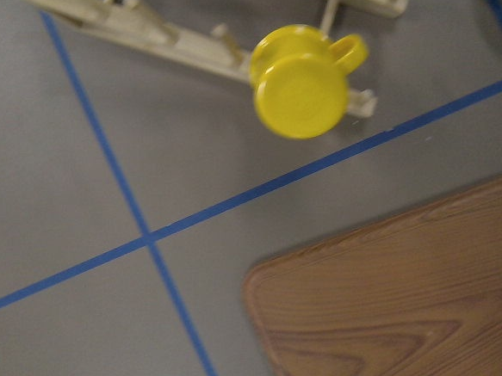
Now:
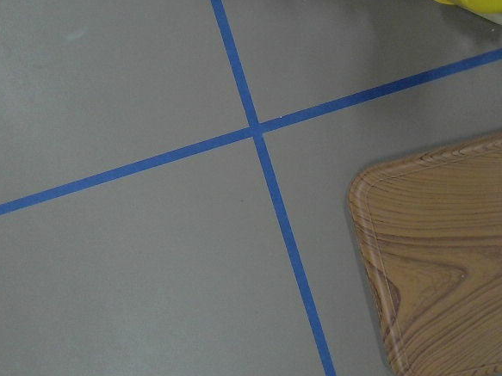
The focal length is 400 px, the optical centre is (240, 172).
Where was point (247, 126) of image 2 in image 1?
[139, 236]
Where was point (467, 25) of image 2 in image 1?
hidden
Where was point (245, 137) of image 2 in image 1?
[138, 247]
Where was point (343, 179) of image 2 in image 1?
[235, 278]
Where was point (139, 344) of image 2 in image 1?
out of view
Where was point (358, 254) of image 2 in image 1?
[259, 348]
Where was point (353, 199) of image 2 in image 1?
[243, 299]
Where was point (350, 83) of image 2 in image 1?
[228, 186]
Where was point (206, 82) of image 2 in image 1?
[98, 200]
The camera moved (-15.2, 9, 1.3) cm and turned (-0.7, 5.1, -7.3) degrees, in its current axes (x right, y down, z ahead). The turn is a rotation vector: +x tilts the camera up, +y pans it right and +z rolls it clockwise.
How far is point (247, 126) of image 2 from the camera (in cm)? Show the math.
Match in image 1: (139, 236)
Lens distortion: small
Corrected for the turn = (139, 236) rotated by (0.7, -5.1, 7.3) degrees = (93, 217)
Parallax in x = 93 − 247 = -154 px
Pixels from centre = 93 − 240 = -147 px
Depth = (focal length × move right − pixels from centre × move ahead) / parallax = (400 × (-15.2) − (-147) × 1.3) / (-154) = (-6080 − (-191.1)) / (-154) = -5888.9 / (-154) = 38.2 cm
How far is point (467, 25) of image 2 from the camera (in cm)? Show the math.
Match in image 1: hidden, so can't triangulate
Depth by eye ≈ 37.2 cm
